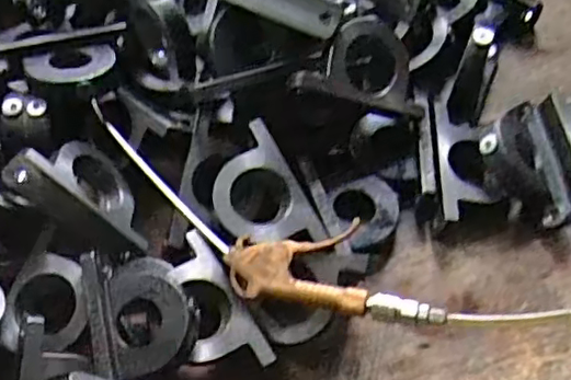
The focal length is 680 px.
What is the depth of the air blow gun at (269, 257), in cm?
64.7
